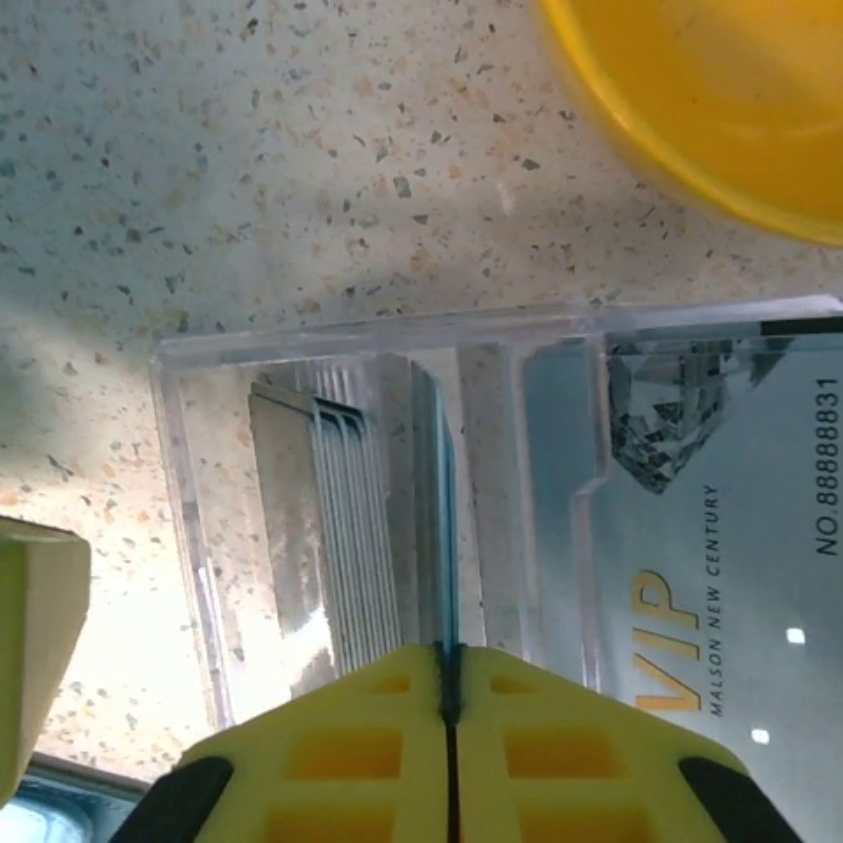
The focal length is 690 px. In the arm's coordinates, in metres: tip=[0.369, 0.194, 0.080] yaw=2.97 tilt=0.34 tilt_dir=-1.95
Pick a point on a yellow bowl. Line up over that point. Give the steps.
Yellow bowl: pixel (831, 122)
Going straight down, the gripper lands at: (429, 537)
Error right in the picture ~ 0.085 m
Error up in the picture ~ 0.090 m
Picture right, in the arm's axes = (cos(yaw), sin(yaw)) = (cos(2.97), sin(2.97)) = (-0.985, 0.171)
Picture up, in the arm's axes = (-sin(yaw), cos(yaw)) = (-0.171, -0.985)
Move = error right * picture right + error up * picture up = 0.085 * (-0.985, 0.171) + 0.090 * (-0.171, -0.985) = (-0.099, -0.074) m
New position = tip + move = (0.369, 0.194) + (-0.099, -0.074) = (0.270, 0.120) m
Length of the move = sqrt((-0.099)**2 + (-0.074)**2) = 0.124 m
Lined up to begin with (within 0.02 m)? 0.124 >= 0.02, so no
